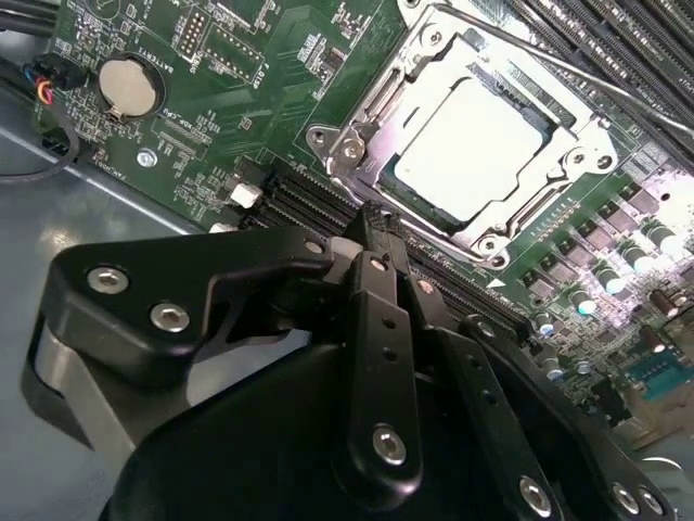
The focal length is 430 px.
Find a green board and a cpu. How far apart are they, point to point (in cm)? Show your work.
Green board: at (270, 77), depth ≈ 15.3 cm
Cpu: at (467, 147), depth ≈ 15.5 cm
Difference in the image plane ≈ 7.5 cm
Depth difference = 15.5 - 15.3 = 0.2 cm
Distance = sqrt(difference in the image plane^2 + depth difference^2) = sqrt(7.5^2 + 0.2^2) = 7.5 cm
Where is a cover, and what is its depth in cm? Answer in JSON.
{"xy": [557, 142], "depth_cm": 15.3}
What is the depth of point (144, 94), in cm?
15.2
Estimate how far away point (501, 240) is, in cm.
17.8
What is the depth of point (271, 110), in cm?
15.9
